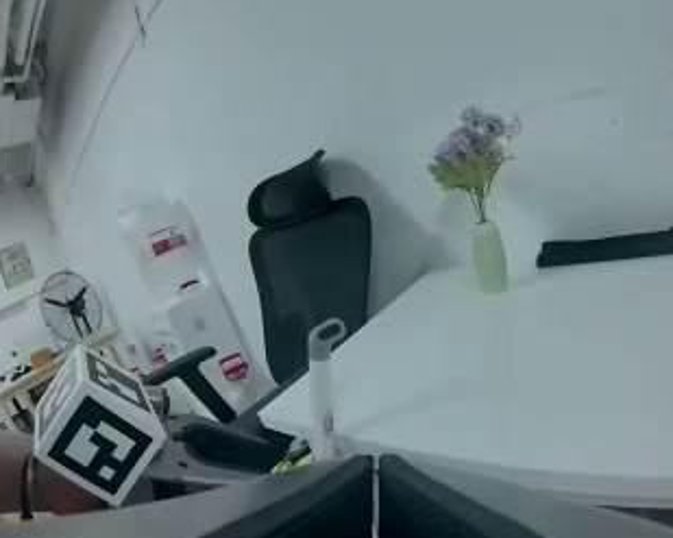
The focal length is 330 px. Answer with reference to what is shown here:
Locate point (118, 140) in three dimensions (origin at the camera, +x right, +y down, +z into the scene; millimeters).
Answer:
(-1201, -717, 1642)

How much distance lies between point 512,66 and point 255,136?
2.500 ft

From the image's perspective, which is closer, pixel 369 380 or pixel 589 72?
pixel 369 380

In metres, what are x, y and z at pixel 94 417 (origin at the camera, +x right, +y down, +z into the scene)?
(-0.149, 0.085, 0.168)

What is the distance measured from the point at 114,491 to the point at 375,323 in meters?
0.47

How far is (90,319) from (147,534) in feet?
12.62

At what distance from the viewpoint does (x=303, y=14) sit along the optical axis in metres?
0.78

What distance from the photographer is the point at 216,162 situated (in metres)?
1.18

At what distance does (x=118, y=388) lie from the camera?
0.20m

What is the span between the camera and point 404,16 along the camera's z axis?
0.65 metres

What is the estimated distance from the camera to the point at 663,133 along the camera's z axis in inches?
16.34

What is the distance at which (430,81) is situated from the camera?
66.7 centimetres

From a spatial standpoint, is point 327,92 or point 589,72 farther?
point 327,92

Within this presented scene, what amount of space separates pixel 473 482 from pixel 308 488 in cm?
4.6

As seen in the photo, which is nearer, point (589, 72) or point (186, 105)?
point (589, 72)

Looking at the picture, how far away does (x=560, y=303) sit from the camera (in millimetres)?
402

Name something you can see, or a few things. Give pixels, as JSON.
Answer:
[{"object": "broom", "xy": [325, 373]}]

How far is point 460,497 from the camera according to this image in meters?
0.07
